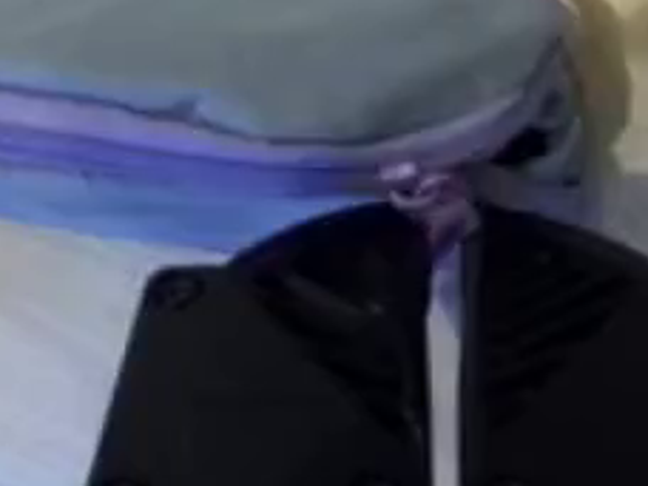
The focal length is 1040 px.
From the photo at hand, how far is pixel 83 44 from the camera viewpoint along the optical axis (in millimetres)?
199

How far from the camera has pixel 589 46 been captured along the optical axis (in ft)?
0.830

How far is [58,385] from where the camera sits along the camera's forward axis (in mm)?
323

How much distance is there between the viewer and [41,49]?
0.201 m

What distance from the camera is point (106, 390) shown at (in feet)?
1.041

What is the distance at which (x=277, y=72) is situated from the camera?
19.9cm
